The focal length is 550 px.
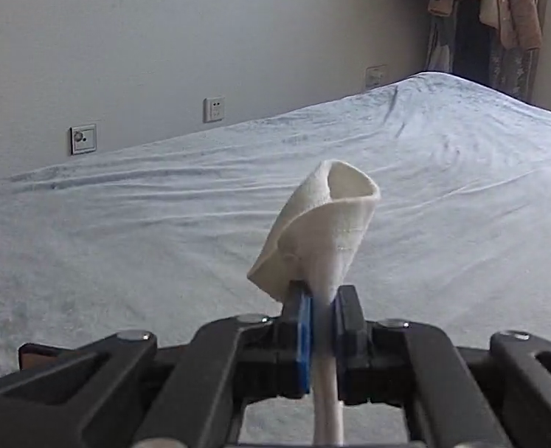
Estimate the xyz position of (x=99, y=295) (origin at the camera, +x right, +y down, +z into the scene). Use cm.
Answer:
(-21.0, 8.8, 63.4)

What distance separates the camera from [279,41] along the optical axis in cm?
199.7

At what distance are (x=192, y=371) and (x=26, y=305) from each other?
60.5 cm

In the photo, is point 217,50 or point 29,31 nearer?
point 29,31

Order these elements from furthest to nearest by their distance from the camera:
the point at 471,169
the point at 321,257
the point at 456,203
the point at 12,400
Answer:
1. the point at 471,169
2. the point at 456,203
3. the point at 321,257
4. the point at 12,400

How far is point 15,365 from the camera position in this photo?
0.512 metres

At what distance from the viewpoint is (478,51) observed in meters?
2.345

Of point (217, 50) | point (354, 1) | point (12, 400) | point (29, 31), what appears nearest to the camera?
point (12, 400)

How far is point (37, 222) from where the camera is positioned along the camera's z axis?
2.576ft

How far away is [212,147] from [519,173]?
608 millimetres

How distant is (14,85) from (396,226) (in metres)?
1.191

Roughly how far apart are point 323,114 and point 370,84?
1.212m

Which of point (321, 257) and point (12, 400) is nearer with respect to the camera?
point (12, 400)

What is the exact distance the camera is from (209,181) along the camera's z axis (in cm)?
93.7

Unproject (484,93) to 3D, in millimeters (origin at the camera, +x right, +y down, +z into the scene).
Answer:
(612, -377, 1500)

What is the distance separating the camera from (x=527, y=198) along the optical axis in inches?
34.59

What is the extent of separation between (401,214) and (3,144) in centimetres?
120.7

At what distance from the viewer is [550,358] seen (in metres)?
0.079

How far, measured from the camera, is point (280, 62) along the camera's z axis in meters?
2.035

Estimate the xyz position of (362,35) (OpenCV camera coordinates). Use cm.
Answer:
(37.4, -81.8, 226.8)

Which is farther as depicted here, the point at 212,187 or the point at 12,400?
the point at 212,187

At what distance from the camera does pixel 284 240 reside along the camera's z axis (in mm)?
145

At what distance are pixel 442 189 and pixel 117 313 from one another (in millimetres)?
590
